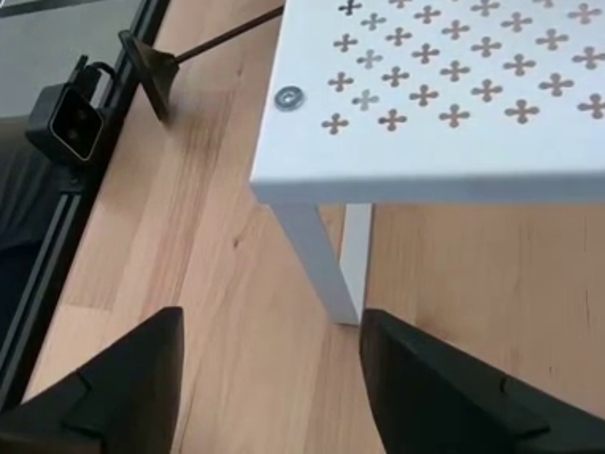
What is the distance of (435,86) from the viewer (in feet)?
0.493

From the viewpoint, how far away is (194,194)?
0.348 metres

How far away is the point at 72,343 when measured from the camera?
0.315 metres

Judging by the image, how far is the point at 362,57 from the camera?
16.1 cm

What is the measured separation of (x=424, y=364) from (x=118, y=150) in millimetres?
353

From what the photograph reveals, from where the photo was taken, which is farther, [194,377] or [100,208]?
[100,208]

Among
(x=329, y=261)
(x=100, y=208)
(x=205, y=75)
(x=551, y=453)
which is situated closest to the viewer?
(x=551, y=453)

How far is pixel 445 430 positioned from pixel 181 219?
0.285m

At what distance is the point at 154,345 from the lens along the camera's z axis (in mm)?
82

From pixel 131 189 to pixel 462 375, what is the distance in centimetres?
32.5

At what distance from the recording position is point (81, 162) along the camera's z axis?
1.190ft

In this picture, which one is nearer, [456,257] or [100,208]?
[456,257]

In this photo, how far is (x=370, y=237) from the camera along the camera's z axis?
30.3cm

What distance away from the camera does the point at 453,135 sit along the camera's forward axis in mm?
142

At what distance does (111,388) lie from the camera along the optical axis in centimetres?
6.6

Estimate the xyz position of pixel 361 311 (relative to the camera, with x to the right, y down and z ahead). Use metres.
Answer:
(0.030, 0.046, 0.282)

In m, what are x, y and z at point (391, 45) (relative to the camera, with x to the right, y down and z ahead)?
(0.026, -0.054, 0.161)

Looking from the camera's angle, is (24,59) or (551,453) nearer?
(551,453)

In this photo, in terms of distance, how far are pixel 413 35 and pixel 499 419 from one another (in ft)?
0.409

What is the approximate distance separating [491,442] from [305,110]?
112 mm

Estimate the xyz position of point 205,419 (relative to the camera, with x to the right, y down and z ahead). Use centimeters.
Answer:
(-5.3, 10.5, 27.4)

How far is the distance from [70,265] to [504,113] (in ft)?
0.997

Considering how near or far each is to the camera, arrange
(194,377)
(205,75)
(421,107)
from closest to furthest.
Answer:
(421,107) → (194,377) → (205,75)
